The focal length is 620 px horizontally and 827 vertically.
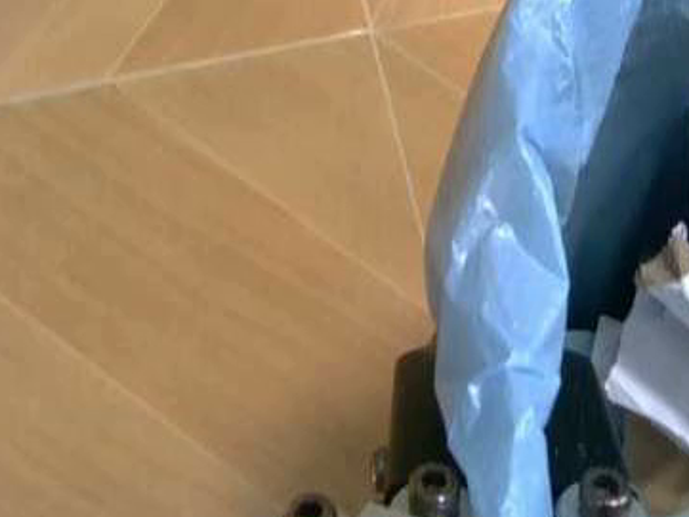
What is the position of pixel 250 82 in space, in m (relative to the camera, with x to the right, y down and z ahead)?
(-0.071, -0.103, 0.515)

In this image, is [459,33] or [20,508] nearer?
[20,508]

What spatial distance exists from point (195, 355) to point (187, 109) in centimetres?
15.1

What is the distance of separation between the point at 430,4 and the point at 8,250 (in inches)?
14.09

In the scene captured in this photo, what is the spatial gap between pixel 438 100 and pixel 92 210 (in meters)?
0.271

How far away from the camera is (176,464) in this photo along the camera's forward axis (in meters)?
0.412

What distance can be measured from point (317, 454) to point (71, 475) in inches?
6.07

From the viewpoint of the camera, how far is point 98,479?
0.408 metres

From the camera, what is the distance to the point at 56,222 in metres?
0.468

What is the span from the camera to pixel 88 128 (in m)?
0.495

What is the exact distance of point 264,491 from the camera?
40.6 centimetres

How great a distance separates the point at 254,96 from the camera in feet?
1.676

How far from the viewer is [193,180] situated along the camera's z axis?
48.3 cm

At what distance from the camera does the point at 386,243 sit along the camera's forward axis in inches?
18.51

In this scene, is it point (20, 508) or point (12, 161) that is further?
point (12, 161)

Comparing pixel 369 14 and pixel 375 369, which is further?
pixel 369 14

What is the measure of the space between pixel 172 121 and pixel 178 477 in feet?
0.677

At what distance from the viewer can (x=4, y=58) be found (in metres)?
0.514

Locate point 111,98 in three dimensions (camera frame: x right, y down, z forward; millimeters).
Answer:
(-172, -89, 504)

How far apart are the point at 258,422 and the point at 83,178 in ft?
0.622

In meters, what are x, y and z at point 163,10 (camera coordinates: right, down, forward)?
(-0.142, -0.148, 0.535)
